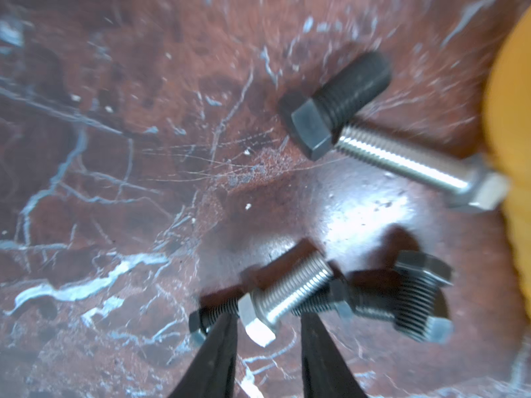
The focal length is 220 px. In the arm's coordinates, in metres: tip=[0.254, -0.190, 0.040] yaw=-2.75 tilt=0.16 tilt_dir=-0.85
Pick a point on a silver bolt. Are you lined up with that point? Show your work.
Silver bolt: at (264, 305)
Spot straight below the gripper: (271, 284)
Offset right in the image ≈ -0.004 m
Offset up in the image ≈ -0.009 m
Image right, in the arm's axes = (cos(yaw), sin(yaw)) = (cos(-2.75), sin(-2.75)) = (-0.924, -0.382)
Image up, in the arm's axes = (-sin(yaw), cos(yaw)) = (0.382, -0.924)
Move = offset right × image right + offset up × image up = -0.004 × (-0.924, -0.382) + (-0.009) × (0.382, -0.924) = (0.000, 0.010) m
Target = tip + move = (0.254, -0.190) + (0.000, 0.010) = (0.254, -0.180) m
Length of the move = √(0.000² + 0.010²) = 0.010 m
Lined up (within 0.02 m)? 0.010 < 0.02, so yes
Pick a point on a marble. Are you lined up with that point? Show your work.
Marble: at (135, 184)
Spot straight below the gripper: (271, 284)
Offset right in the image ≈ -0.069 m
Offset up in the image ≈ 0.049 m
Image right, in the arm's axes = (cos(yaw), sin(yaw)) = (cos(-2.75), sin(-2.75)) = (-0.924, -0.382)
Image up, in the arm's axes = (-sin(yaw), cos(yaw)) = (0.382, -0.924)
Move = offset right × image right + offset up × image up = -0.069 × (-0.924, -0.382) + 0.049 × (0.382, -0.924) = (0.082, -0.019) m
Target = tip + move = (0.254, -0.190) + (0.082, -0.019) = (0.336, -0.209) m
Length of the move = √(0.082² + (-0.019)²) = 0.084 m
Lined up (within 0.02 m)? 0.084 ≥ 0.02, so no
